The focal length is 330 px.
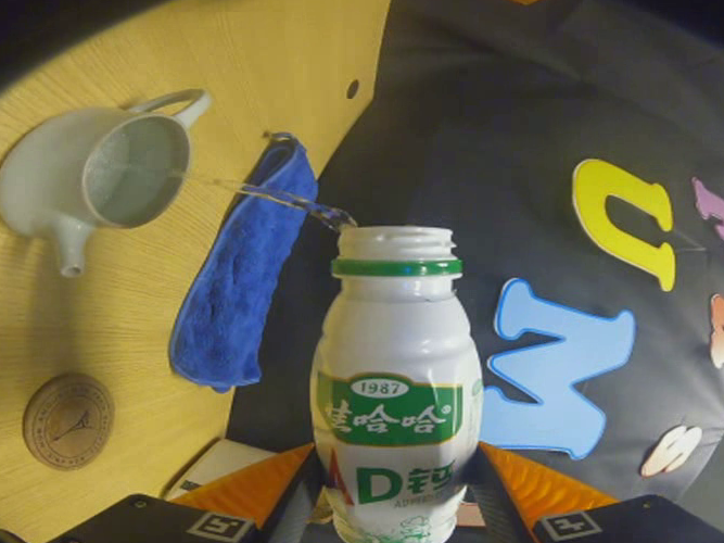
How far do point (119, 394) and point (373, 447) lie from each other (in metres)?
0.24

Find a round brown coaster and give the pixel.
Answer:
[68,422]

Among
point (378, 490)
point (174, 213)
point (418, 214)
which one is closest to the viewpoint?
point (378, 490)

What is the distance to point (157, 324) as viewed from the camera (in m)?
0.25

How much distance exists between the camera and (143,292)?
0.734ft

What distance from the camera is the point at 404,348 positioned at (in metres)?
0.09

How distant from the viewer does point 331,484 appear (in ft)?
0.32

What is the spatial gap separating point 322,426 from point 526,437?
55.6cm

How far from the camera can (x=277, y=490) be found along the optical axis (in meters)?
0.08

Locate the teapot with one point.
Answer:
[96, 180]

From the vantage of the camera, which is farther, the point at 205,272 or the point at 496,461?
the point at 205,272

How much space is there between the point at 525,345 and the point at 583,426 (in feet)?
0.79

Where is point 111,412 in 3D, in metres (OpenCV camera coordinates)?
(-0.216, 0.114, 0.186)

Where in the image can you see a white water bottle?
(396, 403)

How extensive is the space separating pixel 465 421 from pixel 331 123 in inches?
22.01

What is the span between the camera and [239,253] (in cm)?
35.9

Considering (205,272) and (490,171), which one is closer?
(205,272)

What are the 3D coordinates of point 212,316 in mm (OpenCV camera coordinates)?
(-164, 48, 330)

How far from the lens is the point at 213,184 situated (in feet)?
0.94

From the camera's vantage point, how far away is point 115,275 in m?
0.19
